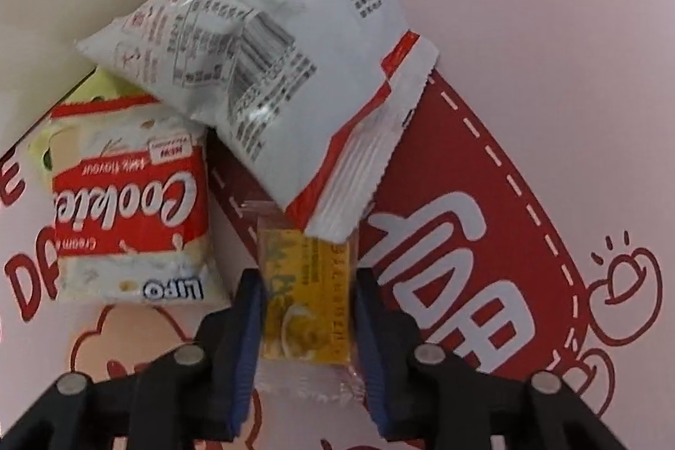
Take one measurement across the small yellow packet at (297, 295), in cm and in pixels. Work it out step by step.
Actual size ≈ 2.4 cm
Edge pixels: (269, 294), (349, 297)
Apparent size = sqrt((349 - 269)^2 + (297 - 294)^2) = 80 px
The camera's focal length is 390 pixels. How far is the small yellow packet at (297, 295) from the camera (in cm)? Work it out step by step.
Distance from the camera = focal length * actual size / apparent size = 390 * 2.4 / 80 = 11.7 cm
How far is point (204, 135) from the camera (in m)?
0.13
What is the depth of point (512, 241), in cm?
12.4
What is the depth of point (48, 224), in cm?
15.0
